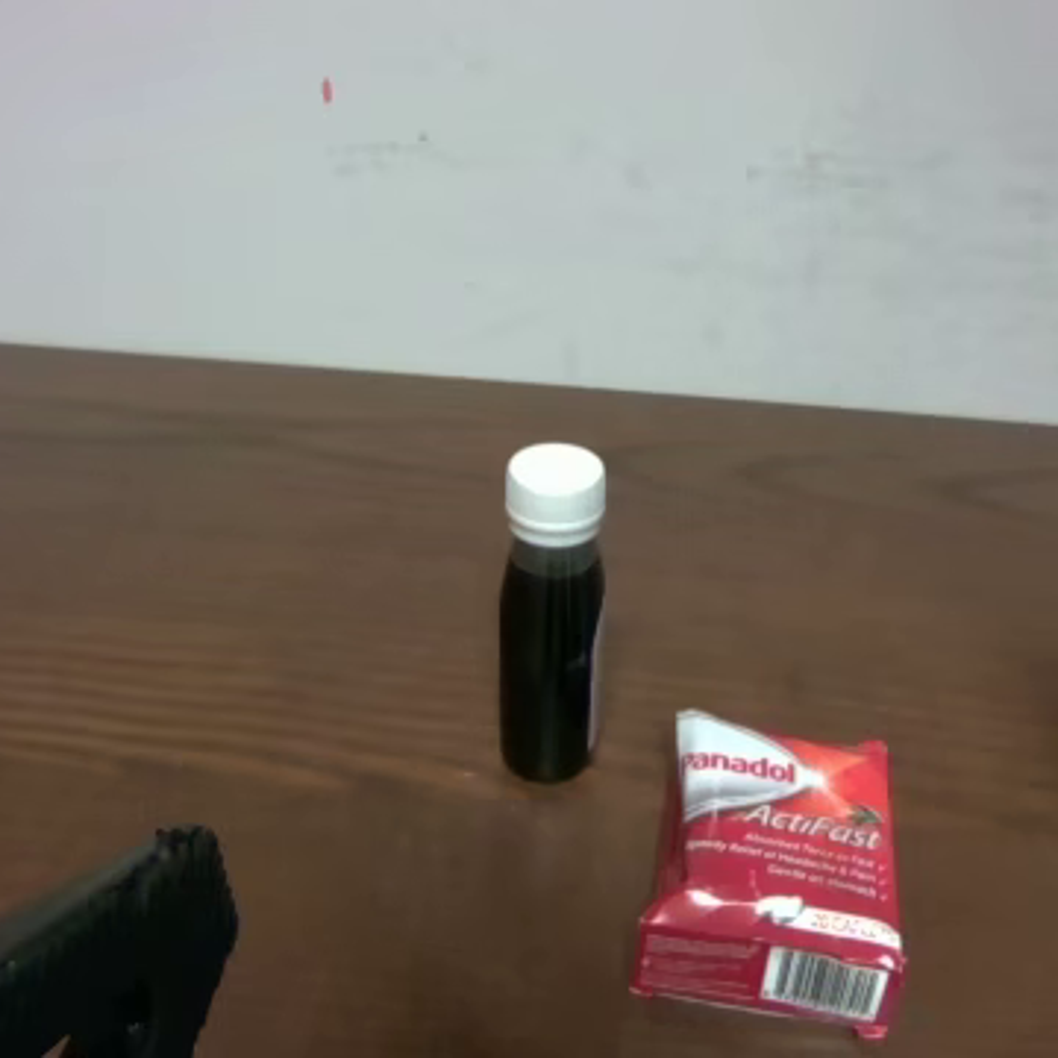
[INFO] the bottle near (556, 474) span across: 3 centimetres
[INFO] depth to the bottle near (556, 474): 28 centimetres
